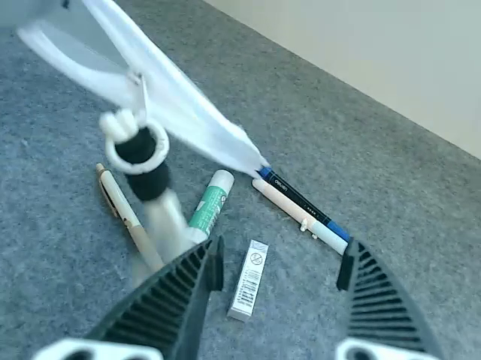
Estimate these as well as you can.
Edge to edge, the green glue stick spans 0.7 inches.
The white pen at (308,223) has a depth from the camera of 12.1 inches.
